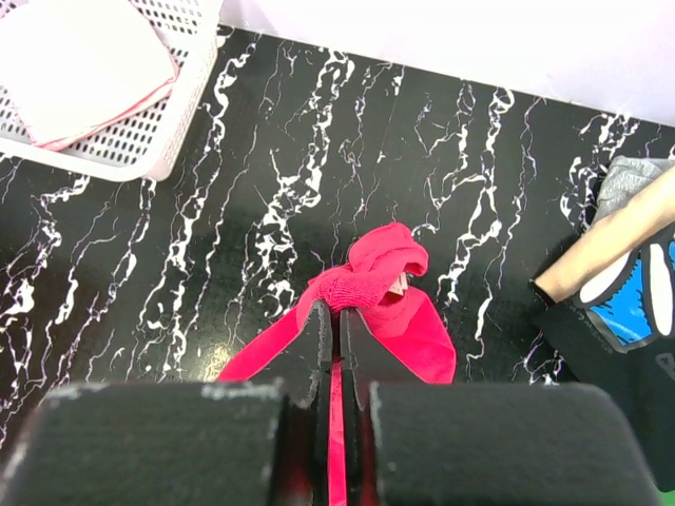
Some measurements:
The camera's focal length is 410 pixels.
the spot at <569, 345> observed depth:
39.6 cm
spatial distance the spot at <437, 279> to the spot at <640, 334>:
19.6 cm
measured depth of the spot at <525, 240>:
47.5 cm
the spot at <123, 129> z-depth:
51.0 cm
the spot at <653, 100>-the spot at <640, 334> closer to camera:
The spot at <640, 334>
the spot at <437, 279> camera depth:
46.8 cm
